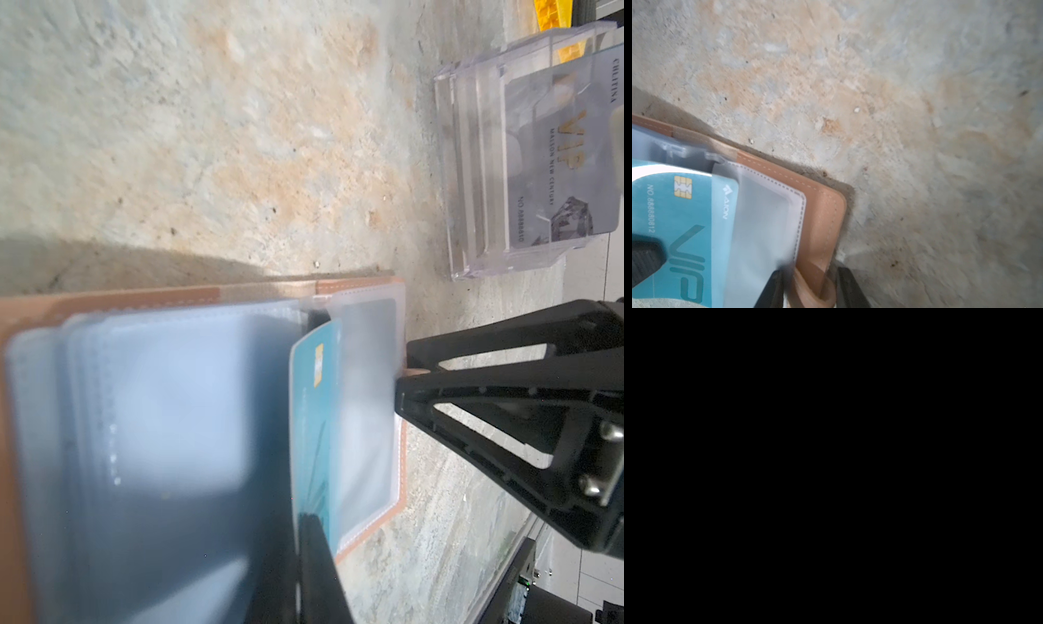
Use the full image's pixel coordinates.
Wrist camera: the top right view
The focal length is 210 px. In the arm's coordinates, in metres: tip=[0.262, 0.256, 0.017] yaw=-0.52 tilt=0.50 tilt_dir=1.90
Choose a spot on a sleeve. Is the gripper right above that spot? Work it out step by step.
Sleeve: pixel (761, 220)
Going straight down, the gripper lands at: (812, 277)
Gap right in the image ≈ -0.027 m
Gap up in the image ≈ 0.021 m
Image right, in the arm's axes = (cos(yaw), sin(yaw)) = (cos(-0.52), sin(-0.52)) = (0.868, -0.497)
Image up, in the arm's axes = (-sin(yaw), cos(yaw)) = (0.497, 0.868)
Move = gap right × image right + gap up × image up = -0.027 × (0.868, -0.497) + 0.021 × (0.497, 0.868) = (-0.013, 0.032) m
Goal = tip + move = (0.262, 0.256) + (-0.013, 0.032) = (0.249, 0.288) m
Distance to move = √((-0.013)² + 0.032²) = 0.035 m
Lined up (within 0.02 m)? 0.035 ≥ 0.02, so no
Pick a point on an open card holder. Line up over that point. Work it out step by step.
Open card holder: pixel (822, 213)
Going straight down, the gripper lands at: (812, 277)
Gap right in the image ≈ 0.003 m
Gap up in the image ≈ 0.028 m
Image right, in the arm's axes = (cos(yaw), sin(yaw)) = (cos(-0.52), sin(-0.52)) = (0.868, -0.497)
Image up, in the arm's axes = (-sin(yaw), cos(yaw)) = (0.497, 0.868)
Move = gap right × image right + gap up × image up = 0.003 × (0.868, -0.497) + 0.028 × (0.497, 0.868) = (0.017, 0.023) m
Goal = tip + move = (0.262, 0.256) + (0.017, 0.023) = (0.279, 0.279) m
Distance to move = √(0.017² + 0.023²) = 0.029 m
Lined up before the move (within 0.02 m)? 0.029 ≥ 0.02, so no
